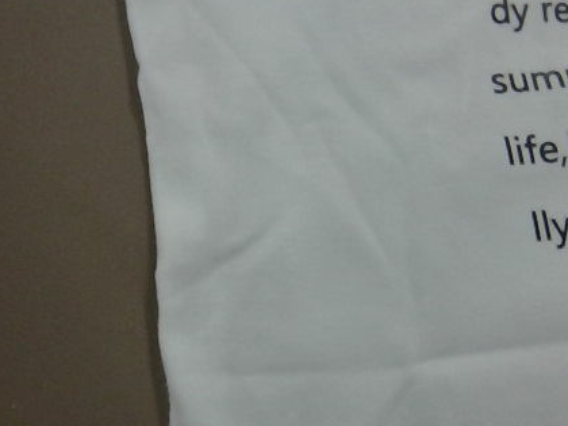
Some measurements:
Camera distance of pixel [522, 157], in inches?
7.6 in
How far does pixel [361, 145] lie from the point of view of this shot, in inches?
7.2 in
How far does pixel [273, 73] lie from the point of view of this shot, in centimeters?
18.2 cm
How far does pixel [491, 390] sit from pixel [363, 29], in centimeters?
10.9 cm
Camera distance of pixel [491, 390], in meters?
0.177 m
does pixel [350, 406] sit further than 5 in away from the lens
Yes
